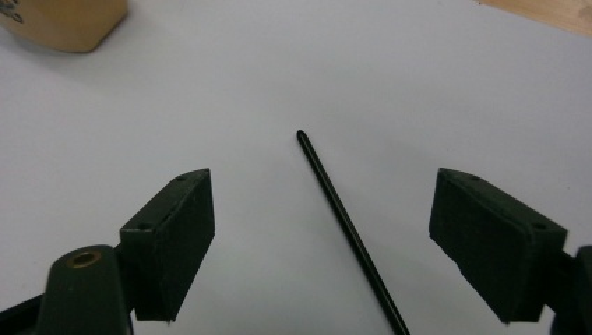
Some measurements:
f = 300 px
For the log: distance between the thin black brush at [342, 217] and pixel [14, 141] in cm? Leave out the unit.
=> 18.6
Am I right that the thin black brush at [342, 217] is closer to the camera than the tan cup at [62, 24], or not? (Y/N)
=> Y
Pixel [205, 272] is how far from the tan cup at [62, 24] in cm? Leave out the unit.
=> 16.7
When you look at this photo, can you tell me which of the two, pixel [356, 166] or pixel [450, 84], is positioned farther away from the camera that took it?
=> pixel [450, 84]
